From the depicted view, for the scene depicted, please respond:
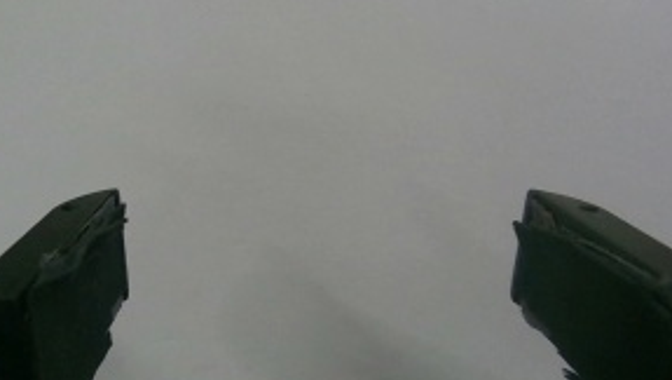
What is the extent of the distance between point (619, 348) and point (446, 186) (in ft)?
0.311

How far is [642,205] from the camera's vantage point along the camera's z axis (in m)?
0.173

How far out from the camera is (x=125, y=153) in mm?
158

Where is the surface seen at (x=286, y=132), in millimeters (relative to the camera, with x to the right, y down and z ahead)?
(-17, -19, 170)

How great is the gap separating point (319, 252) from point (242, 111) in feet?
0.192

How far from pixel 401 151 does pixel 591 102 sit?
7.7cm

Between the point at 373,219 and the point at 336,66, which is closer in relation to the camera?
the point at 373,219

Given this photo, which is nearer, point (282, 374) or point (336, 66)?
point (282, 374)

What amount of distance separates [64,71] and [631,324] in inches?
7.13

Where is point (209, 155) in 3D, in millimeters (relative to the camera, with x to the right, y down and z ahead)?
(-41, -11, 161)

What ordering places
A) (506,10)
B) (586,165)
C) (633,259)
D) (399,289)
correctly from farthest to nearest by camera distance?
(506,10), (586,165), (399,289), (633,259)

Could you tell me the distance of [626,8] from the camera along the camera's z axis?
232 millimetres

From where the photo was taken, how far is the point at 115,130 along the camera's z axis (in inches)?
6.40

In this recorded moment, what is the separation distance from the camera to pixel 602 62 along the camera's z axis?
0.689 feet

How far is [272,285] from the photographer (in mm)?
140

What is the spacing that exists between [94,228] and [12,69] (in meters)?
0.131

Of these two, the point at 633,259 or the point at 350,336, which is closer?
the point at 633,259

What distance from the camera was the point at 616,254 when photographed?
76mm

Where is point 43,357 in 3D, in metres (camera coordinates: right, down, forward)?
(-0.038, 0.022, 0.062)

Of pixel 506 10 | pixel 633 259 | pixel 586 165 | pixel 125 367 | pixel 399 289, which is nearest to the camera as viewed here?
pixel 633 259

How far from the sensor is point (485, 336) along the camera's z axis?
14.1 cm

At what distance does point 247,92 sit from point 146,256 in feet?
0.229

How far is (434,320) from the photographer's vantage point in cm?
14.1
